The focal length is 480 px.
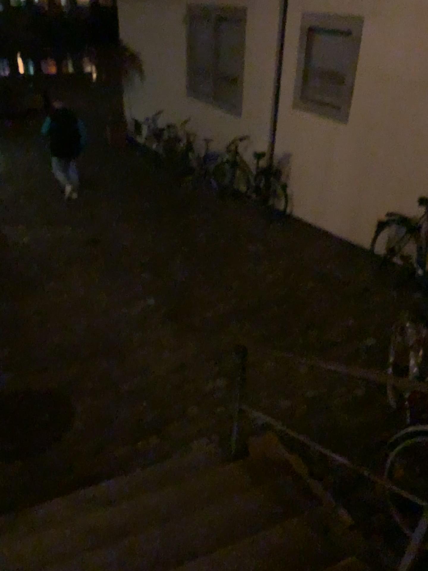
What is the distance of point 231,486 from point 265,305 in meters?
2.43

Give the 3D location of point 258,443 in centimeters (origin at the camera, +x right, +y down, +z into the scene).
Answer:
(28, 101, 295)

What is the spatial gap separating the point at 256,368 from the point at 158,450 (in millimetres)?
1149

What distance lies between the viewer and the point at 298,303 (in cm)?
487

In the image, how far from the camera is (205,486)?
2.64 m

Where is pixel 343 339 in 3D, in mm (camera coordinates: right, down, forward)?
(1161, 532, 4270)

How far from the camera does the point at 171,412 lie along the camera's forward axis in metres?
3.55

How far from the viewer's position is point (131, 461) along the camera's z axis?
309 cm

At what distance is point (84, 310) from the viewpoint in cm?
477

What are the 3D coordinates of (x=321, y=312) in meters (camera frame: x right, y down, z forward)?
(1.06, 0.32, 4.70)

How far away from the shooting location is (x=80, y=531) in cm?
241

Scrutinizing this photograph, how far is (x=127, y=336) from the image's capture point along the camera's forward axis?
173 inches

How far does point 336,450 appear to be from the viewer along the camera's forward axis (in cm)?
321

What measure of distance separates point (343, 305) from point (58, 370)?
276cm

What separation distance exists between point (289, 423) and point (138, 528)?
1454mm

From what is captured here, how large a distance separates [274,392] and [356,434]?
684 mm

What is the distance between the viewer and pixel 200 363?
4.04m

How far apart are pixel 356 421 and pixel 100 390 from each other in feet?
6.36
